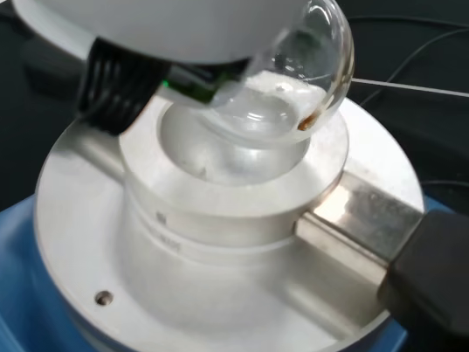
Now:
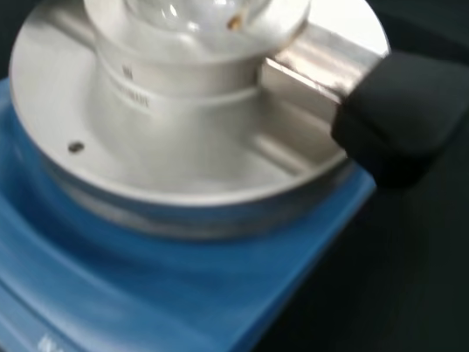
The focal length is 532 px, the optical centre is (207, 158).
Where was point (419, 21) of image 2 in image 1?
[429, 134]
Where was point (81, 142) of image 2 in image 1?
[109, 292]
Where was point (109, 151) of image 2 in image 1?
[139, 302]
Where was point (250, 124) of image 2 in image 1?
[286, 274]
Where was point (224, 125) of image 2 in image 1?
[259, 274]
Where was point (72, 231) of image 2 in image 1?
out of view
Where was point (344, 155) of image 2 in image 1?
[387, 316]
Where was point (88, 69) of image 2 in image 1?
[116, 205]
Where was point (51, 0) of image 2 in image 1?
[77, 127]
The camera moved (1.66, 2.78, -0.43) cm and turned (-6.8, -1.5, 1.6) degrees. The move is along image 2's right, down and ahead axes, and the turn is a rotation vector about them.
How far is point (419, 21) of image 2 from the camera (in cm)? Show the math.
In image 1: (429, 134)
Lens distortion: small
Without the rotation = (429, 134) rotated by (6.8, 1.5, -1.6) degrees = (447, 63)
Parallax in y = 63 - 21 = 42 px
Pixels from centre = 63 - 158 = -95 px
Depth = (focal length × move down - pixels from centre × move ahead) / parallax = (532 × 2.78 - (-95) × (-0.43)) / 42 = (1478.96 - 40.85) / 42 = 1438.11 / 42 = 34.2 cm
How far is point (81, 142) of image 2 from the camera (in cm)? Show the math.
In image 1: (109, 292)
Lens distortion: small
Without the rotation = (109, 292) rotated by (6.8, 1.5, -1.6) degrees = (128, 228)
Parallax in y = 228 - 142 = 86 px
Pixels from centre = 228 - 158 = 70 px
Depth = (focal length × move down - pixels from centre × move ahead) / parallax = (532 × 2.78 - 70 × (-0.43)) / 86 = (1478.96 - (-30.1)) / 86 = 1509.06 / 86 = 17.5 cm
